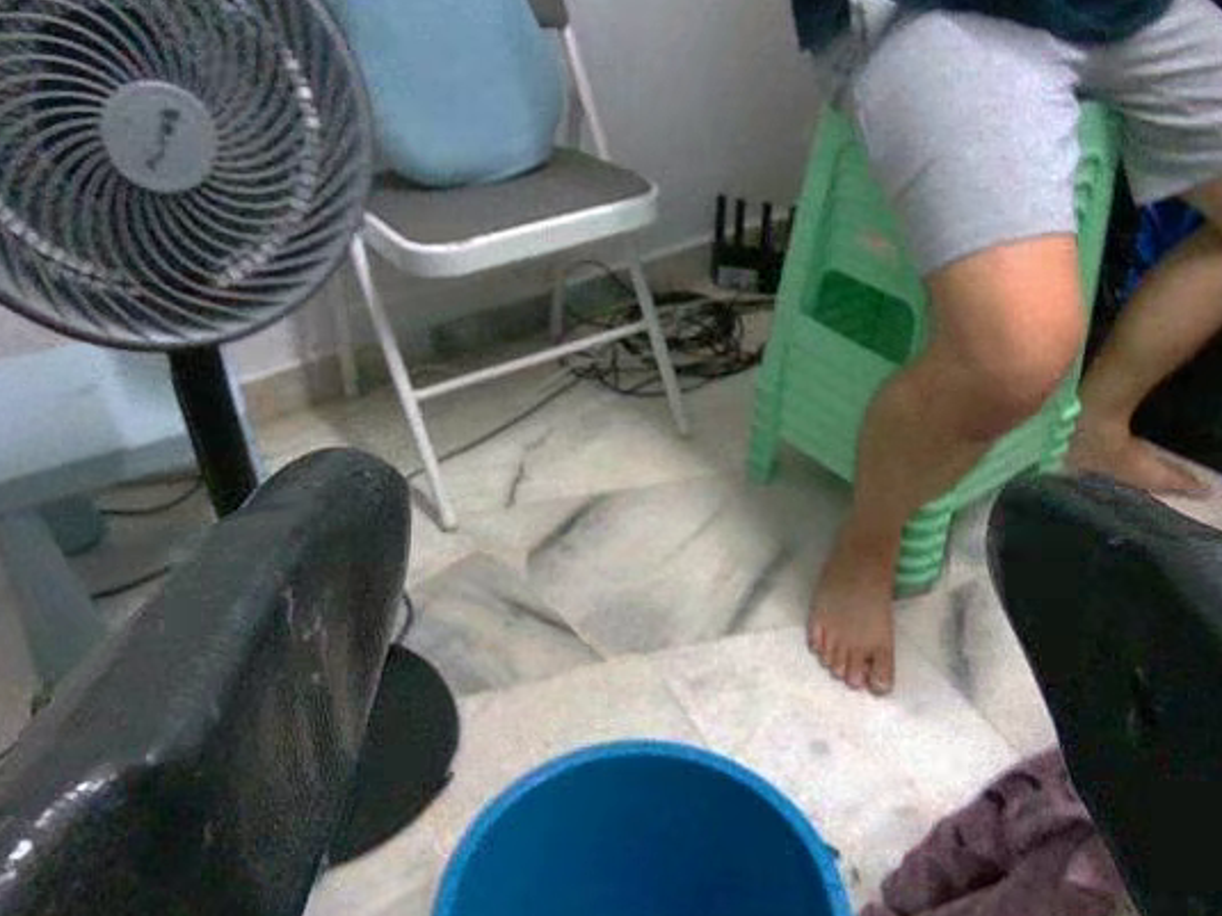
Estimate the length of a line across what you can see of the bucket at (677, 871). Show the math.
Real size ≈ 25.9 cm
Edge pixels: (446, 871), (837, 871)
Size in pixels = 837 - 446 = 391 px
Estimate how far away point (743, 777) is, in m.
0.675
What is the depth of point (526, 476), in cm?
134.2
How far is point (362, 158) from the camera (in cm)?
59.5
